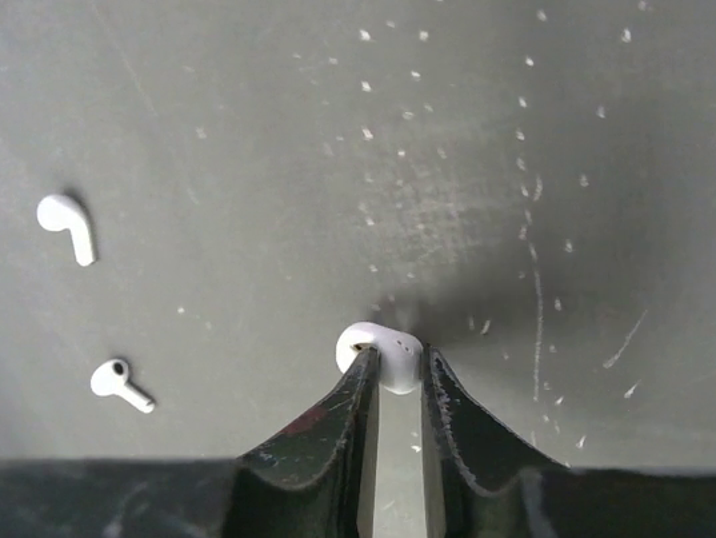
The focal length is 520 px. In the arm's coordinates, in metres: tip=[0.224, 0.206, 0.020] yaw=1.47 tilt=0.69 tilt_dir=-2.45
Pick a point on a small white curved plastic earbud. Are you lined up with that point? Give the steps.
Small white curved plastic earbud: pixel (59, 212)
Where the gripper would land, going straight down: (409, 352)
Gap right in the image: about -0.163 m
Gap up in the image: about 0.020 m
Image right, in the arm's axes = (cos(yaw), sin(yaw)) = (cos(1.47), sin(1.47)) = (0.101, 0.995)
Image up, in the arm's axes = (-sin(yaw), cos(yaw)) = (-0.995, 0.101)
Move = gap right * image right + gap up * image up = -0.163 * (0.101, 0.995) + 0.020 * (-0.995, 0.101) = (-0.036, -0.160) m
Goal = tip + move = (0.224, 0.206) + (-0.036, -0.160) = (0.188, 0.046) m
Length of the move = sqrt((-0.036)^2 + (-0.160)^2) = 0.164 m
Lined up (within 0.02 m)? 0.164 >= 0.02, so no
